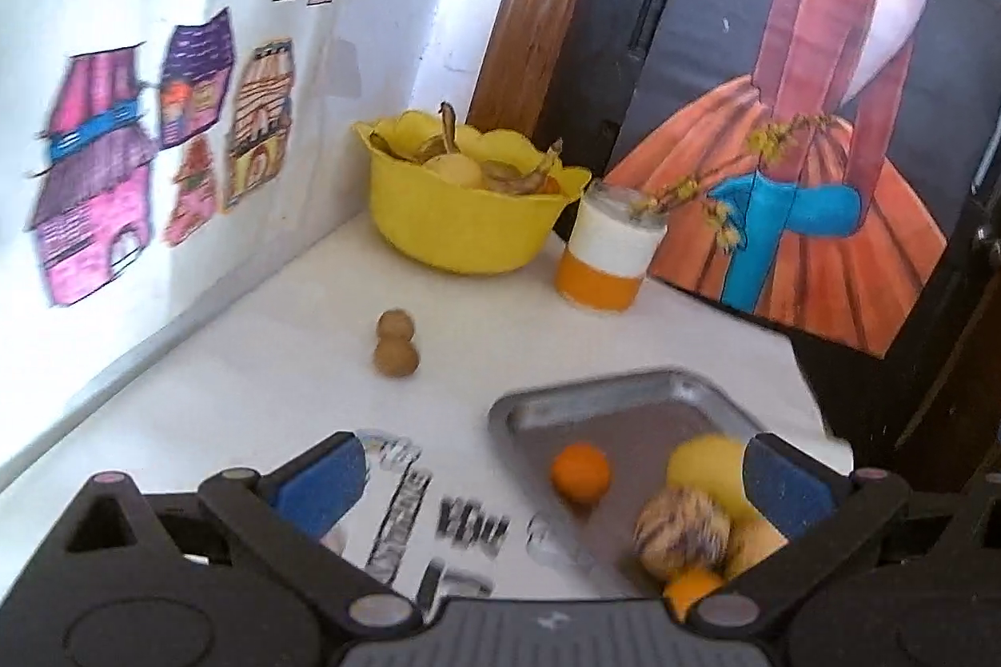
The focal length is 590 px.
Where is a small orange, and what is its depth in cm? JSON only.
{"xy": [579, 469], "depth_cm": 31.7}
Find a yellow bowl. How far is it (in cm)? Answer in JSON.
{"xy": [460, 229], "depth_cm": 46.9}
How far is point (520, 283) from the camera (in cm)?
54.3
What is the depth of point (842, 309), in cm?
91.3
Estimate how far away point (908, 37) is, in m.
0.720
